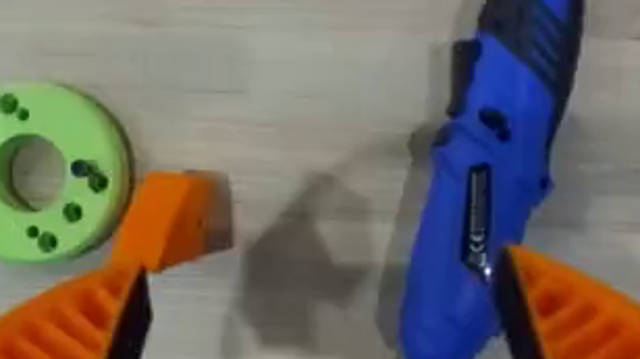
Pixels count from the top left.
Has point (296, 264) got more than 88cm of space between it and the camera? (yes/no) No.
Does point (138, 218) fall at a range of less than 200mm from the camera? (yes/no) No.
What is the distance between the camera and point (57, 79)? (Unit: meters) 0.384m.
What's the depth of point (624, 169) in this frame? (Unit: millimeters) 367mm.
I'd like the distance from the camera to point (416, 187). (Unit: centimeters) 37.3cm.
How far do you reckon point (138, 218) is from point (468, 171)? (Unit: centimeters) 14.1cm.
